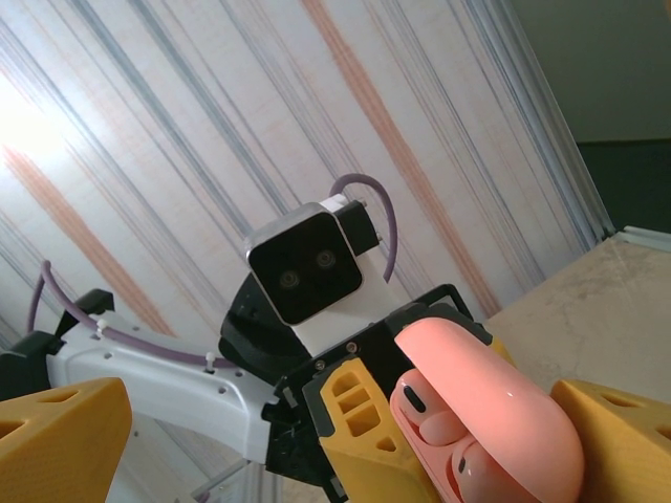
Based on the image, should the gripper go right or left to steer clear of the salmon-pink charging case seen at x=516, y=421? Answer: left
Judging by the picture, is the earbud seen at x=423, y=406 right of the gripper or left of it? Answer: right
